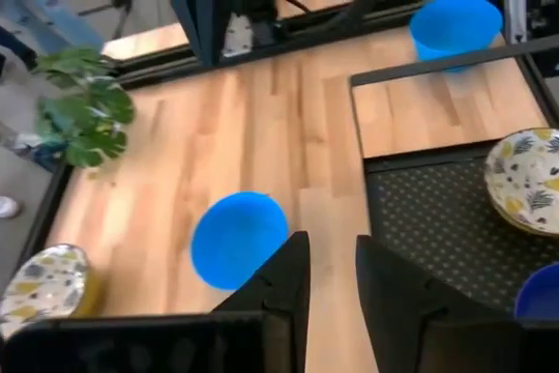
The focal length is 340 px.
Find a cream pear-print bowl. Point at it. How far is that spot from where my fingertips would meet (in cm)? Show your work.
Where the fingertips would meet: pixel (336, 248), depth ≈ 11.0 cm
Cream pear-print bowl: pixel (554, 175), depth ≈ 35.8 cm
Ahead = object depth - fingertip depth = 35.8 - 11.0 = 24.8 cm
Right of the fingertips ≈ 25.8 cm
Down from the fingertips ≈ -3.4 cm
Distance = sqrt(ahead^2 + right^2 + down^2) = sqrt(24.8^2 + 25.8^2 + (-3.4)^2) = 35.9 cm
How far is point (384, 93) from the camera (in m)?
0.495
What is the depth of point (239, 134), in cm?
52.5
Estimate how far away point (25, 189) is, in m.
1.885
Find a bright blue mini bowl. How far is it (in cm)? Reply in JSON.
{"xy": [454, 25], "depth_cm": 50.3}
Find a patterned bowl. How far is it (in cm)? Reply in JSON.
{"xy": [52, 286], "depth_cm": 44.8}
